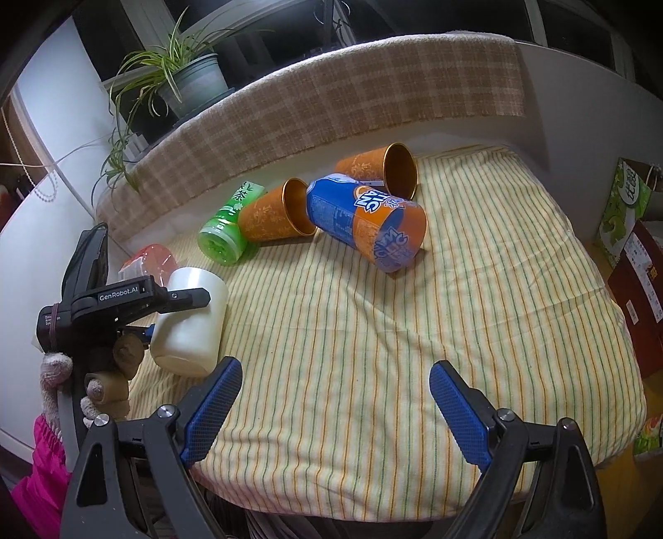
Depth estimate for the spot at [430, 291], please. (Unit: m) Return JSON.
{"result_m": 0.204}
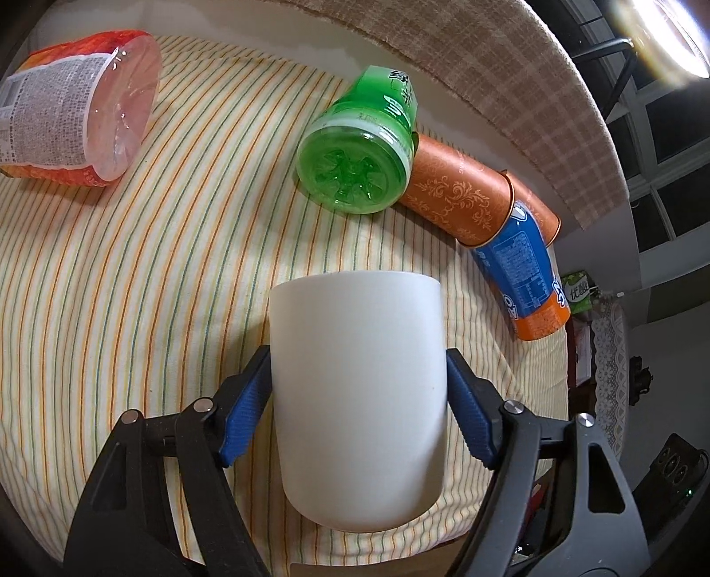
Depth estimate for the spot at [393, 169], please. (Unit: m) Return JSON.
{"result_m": 0.131}
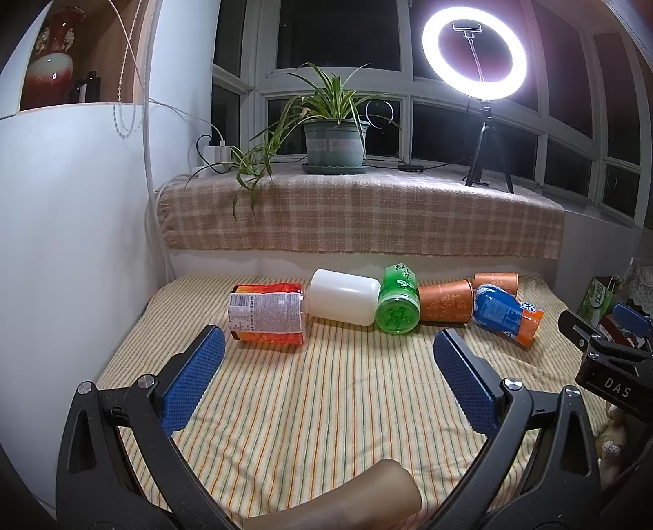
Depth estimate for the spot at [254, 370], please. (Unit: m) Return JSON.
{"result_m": 0.285}
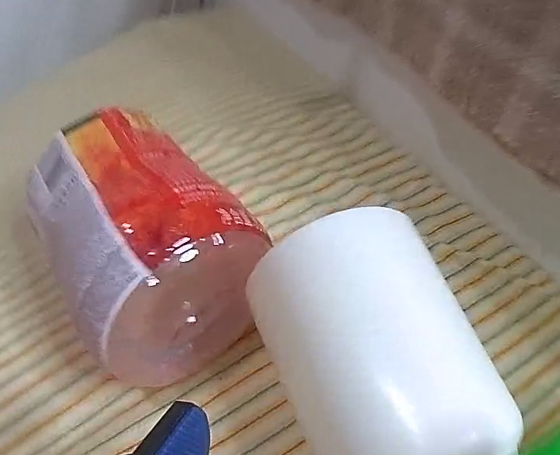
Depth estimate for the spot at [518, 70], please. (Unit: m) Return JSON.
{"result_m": 0.172}
